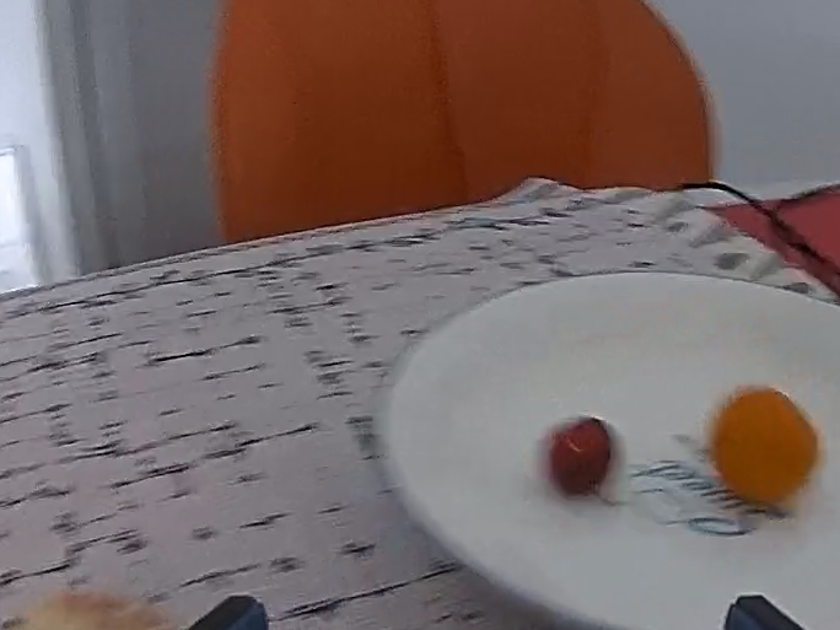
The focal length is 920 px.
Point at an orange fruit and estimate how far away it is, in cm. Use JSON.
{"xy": [765, 447], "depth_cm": 27.8}
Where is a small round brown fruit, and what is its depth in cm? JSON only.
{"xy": [581, 447], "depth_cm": 28.7}
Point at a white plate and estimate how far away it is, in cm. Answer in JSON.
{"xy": [642, 570], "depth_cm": 26.5}
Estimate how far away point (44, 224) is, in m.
1.509
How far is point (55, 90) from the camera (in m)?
1.400
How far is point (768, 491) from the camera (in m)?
0.282
